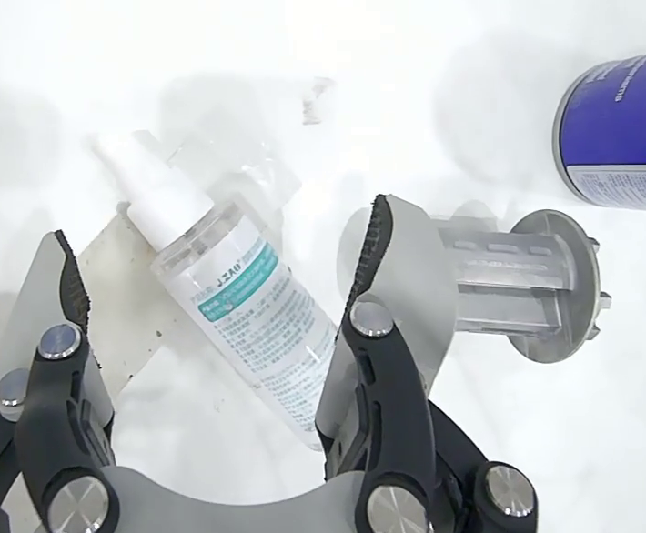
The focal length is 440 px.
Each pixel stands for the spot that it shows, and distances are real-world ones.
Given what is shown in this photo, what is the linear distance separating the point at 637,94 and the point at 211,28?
16.3 cm

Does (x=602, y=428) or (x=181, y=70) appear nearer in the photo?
(x=181, y=70)

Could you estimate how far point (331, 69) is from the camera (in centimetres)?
17.2

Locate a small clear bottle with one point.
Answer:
(242, 294)

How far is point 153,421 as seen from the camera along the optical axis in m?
0.183

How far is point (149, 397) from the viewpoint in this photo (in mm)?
181

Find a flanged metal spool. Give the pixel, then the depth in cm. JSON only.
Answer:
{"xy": [540, 294], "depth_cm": 17.6}

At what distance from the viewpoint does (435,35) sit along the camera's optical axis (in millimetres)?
180

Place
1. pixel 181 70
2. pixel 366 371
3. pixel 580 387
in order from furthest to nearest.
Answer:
pixel 580 387 > pixel 181 70 > pixel 366 371

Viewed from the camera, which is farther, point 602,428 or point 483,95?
point 602,428

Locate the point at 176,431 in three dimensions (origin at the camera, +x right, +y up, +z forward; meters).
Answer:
(-0.065, -0.071, 0.187)

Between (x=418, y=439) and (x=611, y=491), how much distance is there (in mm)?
249

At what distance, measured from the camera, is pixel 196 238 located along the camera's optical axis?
0.142 metres

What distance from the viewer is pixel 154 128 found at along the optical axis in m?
0.158

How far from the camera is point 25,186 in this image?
15.0 centimetres

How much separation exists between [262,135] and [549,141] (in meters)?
0.131

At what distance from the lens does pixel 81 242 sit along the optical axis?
6.29 inches

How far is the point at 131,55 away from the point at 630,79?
7.62 inches

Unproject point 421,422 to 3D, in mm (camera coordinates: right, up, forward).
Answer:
(15, -26, 78)
